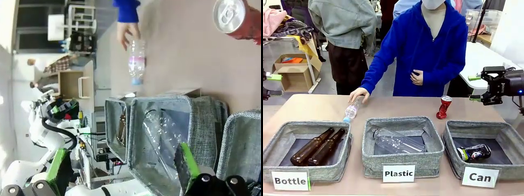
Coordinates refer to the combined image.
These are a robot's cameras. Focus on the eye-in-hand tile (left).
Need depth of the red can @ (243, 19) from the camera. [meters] Roughly 0.187 m from the viewpoint.
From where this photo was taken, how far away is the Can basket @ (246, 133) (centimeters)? The camera is 28.8 cm from the Can basket @ (246, 133).
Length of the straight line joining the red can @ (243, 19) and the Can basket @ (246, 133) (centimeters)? The distance is about 19.0 cm.
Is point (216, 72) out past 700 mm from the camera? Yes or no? no
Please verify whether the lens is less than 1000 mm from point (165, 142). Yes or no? yes
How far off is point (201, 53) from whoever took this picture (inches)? Close to 16.6 in.
